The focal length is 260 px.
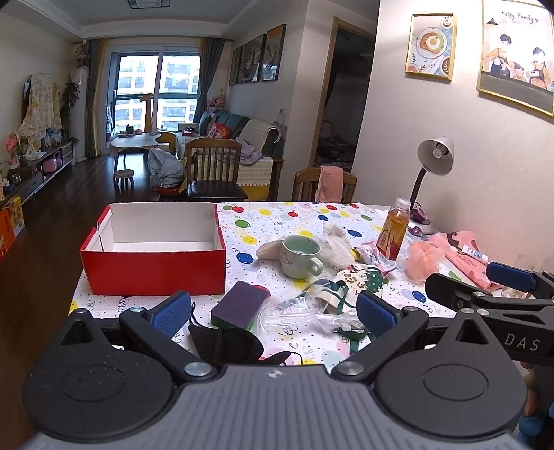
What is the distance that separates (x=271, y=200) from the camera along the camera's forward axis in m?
2.504

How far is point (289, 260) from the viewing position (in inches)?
21.50

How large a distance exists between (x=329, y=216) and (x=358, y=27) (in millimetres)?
2375

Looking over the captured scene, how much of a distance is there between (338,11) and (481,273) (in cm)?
258.0

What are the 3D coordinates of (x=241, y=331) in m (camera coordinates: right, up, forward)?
(-0.050, -0.151, 0.363)

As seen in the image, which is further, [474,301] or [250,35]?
[250,35]

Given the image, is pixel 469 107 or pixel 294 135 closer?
pixel 469 107

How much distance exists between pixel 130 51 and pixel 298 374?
18.021 feet

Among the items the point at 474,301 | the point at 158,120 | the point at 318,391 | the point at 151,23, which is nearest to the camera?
the point at 318,391

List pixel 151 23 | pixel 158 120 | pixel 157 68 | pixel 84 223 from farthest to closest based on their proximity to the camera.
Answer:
pixel 158 120
pixel 157 68
pixel 151 23
pixel 84 223

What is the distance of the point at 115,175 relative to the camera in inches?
107.04

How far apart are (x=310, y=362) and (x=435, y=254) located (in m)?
0.458

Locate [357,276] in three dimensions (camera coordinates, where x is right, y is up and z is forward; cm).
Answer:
(17.4, -10.0, 52.8)

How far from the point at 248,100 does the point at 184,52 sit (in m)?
2.251

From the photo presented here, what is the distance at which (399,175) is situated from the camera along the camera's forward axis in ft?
4.042

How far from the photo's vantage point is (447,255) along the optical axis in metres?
0.762

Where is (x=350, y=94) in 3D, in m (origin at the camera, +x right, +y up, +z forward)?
(1.200, 2.168, 3.625)

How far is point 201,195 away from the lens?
175.4 centimetres

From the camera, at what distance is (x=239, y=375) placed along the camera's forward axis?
0.173 feet

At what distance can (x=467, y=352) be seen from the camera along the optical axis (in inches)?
2.01

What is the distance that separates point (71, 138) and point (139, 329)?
485.6 centimetres

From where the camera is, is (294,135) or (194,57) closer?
(294,135)

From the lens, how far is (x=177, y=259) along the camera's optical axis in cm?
41.9
